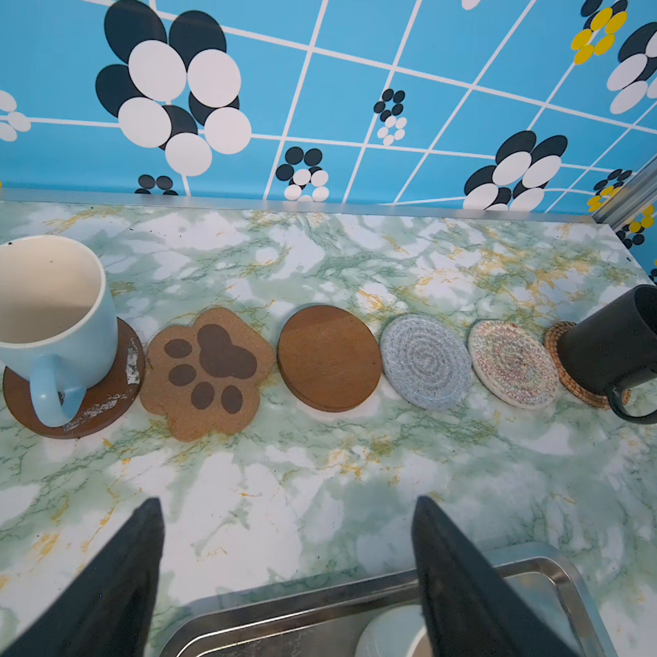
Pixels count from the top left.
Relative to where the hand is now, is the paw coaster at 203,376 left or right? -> left
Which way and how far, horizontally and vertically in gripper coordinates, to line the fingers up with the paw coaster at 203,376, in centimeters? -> left: 7.3 centimeters, down: 12.5 centimeters
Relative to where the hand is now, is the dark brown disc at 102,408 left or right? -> left
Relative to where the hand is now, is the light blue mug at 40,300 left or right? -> left
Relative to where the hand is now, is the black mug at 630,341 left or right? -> right
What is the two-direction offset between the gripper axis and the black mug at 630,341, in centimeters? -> right: 35.1 centimeters, down: 10.7 centimeters
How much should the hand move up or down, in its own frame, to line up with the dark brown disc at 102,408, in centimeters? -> down: 12.7 centimeters
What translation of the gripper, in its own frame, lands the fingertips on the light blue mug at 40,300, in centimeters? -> left: 19.0 centimeters, down: 3.8 centimeters, forward: 19.9 centimeters
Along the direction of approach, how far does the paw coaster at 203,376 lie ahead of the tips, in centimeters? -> 22.4 centimeters
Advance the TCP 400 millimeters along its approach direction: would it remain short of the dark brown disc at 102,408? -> no
